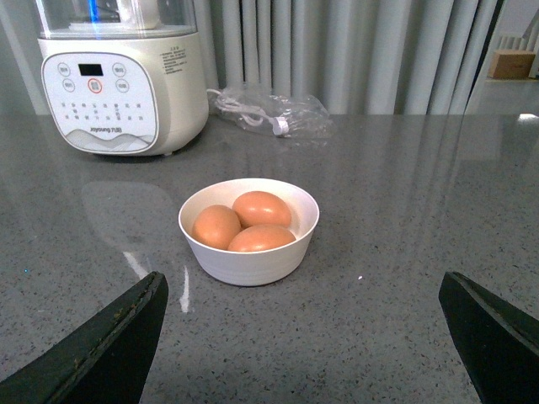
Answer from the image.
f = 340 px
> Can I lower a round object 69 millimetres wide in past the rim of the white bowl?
Yes.
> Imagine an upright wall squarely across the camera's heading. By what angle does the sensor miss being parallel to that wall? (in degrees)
30°.
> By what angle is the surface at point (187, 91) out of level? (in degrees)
88°.
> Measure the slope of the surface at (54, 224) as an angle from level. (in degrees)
0°.
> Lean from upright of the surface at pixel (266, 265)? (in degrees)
15°.
